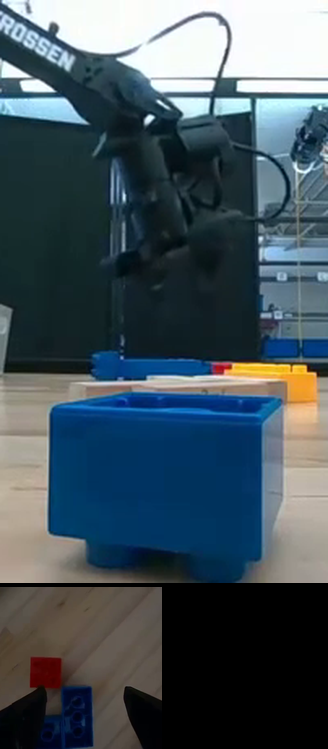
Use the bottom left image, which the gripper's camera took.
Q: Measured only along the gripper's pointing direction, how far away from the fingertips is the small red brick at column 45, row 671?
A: 4.3 centimetres
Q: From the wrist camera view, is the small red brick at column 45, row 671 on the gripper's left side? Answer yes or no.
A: yes
